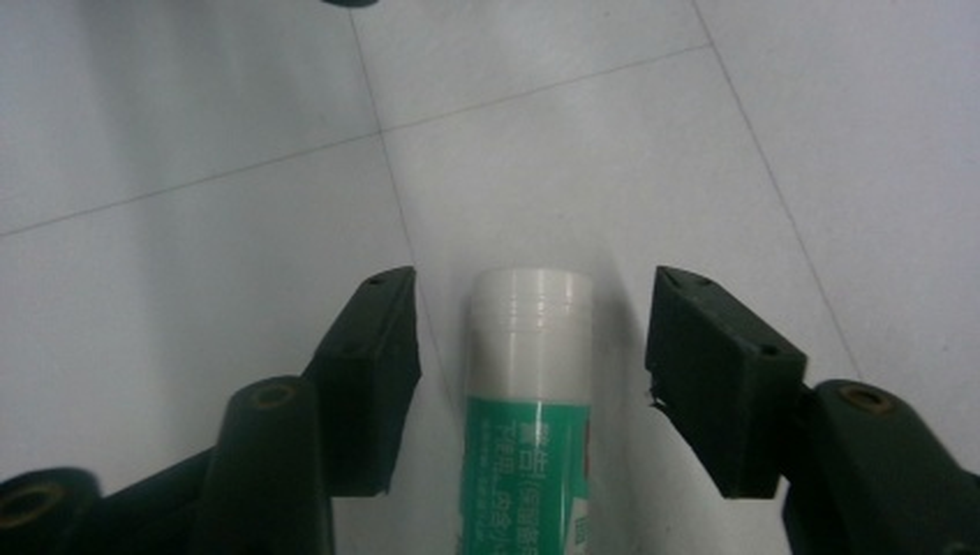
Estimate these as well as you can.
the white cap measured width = 2.3 cm
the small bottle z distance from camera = 8.7 cm
